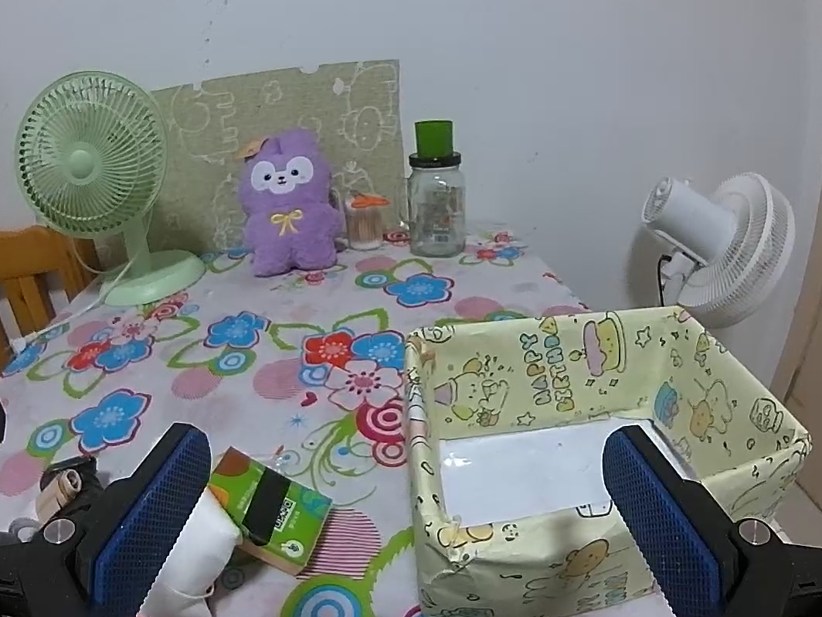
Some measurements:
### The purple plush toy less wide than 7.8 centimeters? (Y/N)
N

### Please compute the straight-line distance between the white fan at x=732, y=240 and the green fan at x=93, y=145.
93.1 centimeters or so.

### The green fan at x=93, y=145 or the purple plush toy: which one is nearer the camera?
The green fan is nearer.

